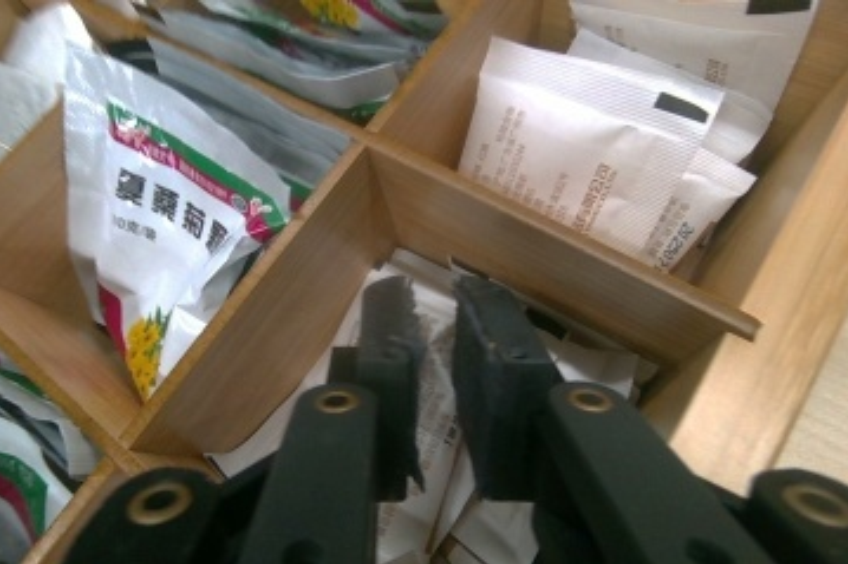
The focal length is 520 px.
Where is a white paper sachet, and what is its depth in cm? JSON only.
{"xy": [584, 133], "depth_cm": 11.0}
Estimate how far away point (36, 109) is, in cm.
12.7
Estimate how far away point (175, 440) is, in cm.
9.2
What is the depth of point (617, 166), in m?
0.109
